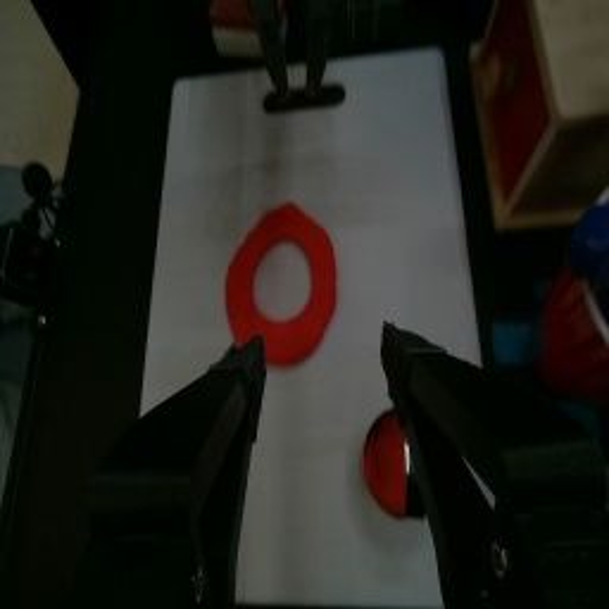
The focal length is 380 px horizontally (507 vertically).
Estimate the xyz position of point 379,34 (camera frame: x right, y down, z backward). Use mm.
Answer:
(88, -237, -433)

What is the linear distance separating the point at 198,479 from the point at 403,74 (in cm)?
42.0

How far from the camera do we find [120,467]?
2.86 inches

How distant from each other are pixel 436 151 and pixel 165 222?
28.5 cm

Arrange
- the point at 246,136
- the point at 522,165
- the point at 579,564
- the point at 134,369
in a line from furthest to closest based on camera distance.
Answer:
1. the point at 246,136
2. the point at 134,369
3. the point at 522,165
4. the point at 579,564

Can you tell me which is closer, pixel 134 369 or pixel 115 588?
pixel 115 588

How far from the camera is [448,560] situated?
0.327 ft

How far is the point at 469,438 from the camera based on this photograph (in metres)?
0.083

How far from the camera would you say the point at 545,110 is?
25.1 centimetres

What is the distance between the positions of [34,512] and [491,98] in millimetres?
496

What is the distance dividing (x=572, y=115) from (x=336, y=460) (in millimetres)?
241

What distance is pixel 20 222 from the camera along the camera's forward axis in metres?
0.361

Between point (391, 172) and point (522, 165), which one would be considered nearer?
point (522, 165)

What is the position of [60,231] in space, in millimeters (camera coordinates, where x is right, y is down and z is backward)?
(-269, -61, -409)

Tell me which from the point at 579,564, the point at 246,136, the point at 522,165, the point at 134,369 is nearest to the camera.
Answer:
the point at 579,564

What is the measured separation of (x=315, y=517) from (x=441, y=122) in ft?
1.021

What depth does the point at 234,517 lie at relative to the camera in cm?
10.5

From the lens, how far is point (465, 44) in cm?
41.1

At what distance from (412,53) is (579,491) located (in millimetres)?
427

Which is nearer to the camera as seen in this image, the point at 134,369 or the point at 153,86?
the point at 134,369

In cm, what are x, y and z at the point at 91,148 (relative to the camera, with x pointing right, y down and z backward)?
(-25.3, -14.0, -44.1)

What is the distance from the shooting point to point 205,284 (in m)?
0.364

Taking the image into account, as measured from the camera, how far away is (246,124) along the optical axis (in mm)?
417
